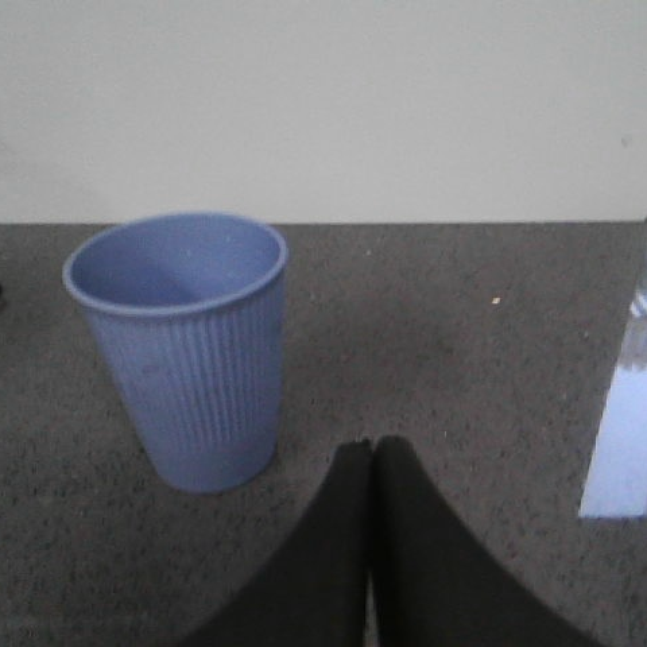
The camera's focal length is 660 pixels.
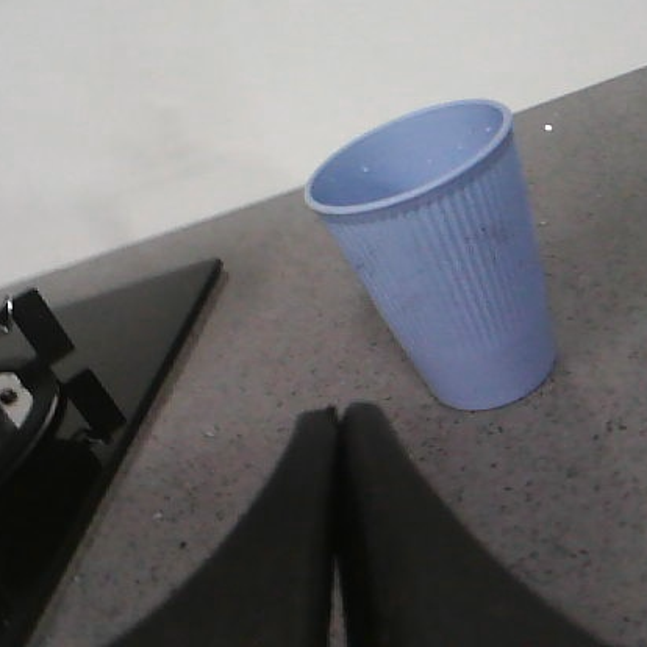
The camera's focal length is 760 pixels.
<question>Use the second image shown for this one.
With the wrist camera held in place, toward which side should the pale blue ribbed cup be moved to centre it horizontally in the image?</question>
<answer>left</answer>
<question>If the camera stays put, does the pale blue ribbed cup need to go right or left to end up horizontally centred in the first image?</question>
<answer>right</answer>
